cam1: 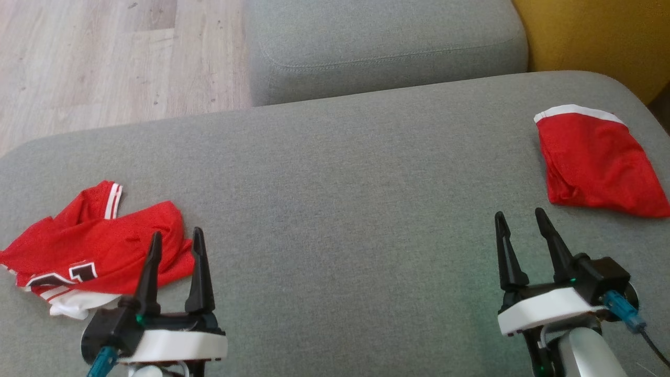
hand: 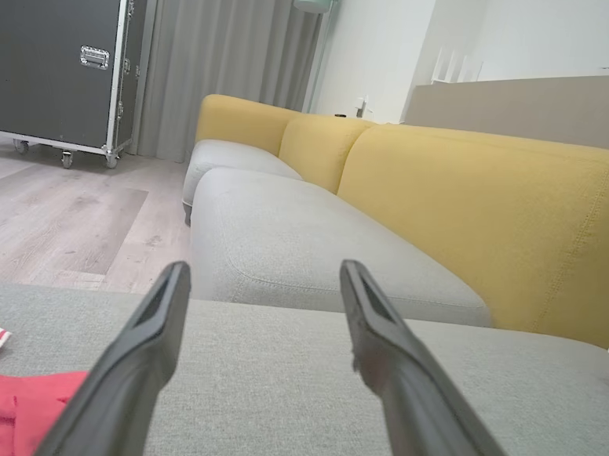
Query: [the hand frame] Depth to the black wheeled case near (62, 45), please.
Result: It's 81.7 in away.
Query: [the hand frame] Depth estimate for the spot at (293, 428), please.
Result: Depth: 10.4 in.
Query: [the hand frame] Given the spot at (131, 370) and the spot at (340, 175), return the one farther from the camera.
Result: The spot at (340, 175) sits farther back.
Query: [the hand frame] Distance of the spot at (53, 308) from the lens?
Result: Approximately 13.4 in.
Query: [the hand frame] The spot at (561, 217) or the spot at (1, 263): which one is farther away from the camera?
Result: The spot at (1, 263) is farther.
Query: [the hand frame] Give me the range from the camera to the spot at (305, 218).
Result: Roughly 37.8 in.
